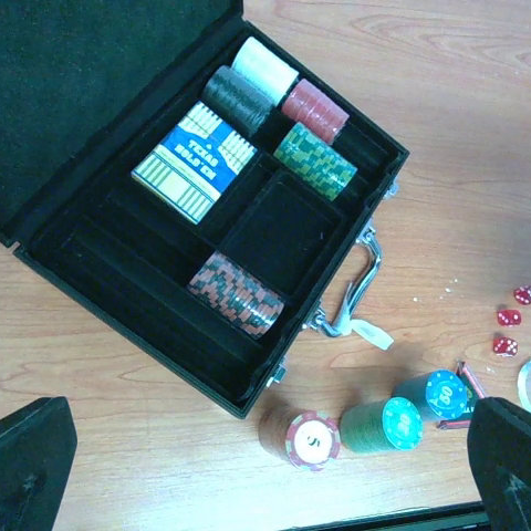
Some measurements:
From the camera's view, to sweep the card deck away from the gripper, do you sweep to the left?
Yes.

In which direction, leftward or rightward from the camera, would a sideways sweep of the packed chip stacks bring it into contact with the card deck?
Leftward.

